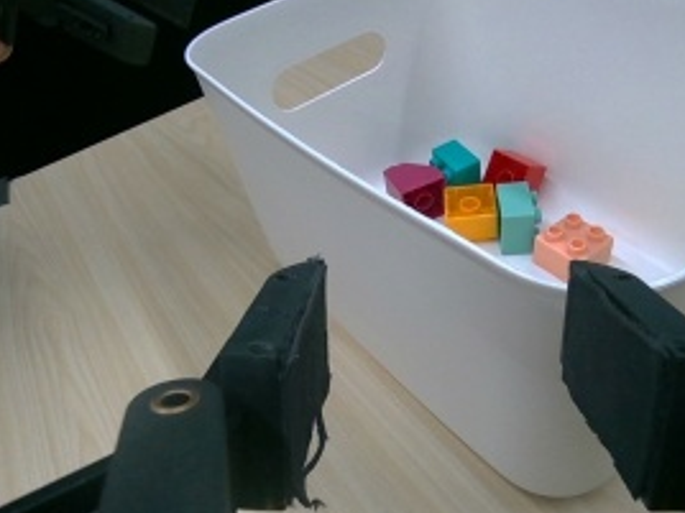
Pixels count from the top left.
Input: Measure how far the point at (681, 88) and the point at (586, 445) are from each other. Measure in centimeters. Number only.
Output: 18.0
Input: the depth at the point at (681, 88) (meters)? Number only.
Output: 0.251
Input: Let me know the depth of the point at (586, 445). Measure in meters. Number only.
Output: 0.181
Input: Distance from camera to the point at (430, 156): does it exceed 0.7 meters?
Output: no
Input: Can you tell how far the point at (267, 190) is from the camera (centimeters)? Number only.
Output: 27.0
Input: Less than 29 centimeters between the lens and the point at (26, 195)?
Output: no
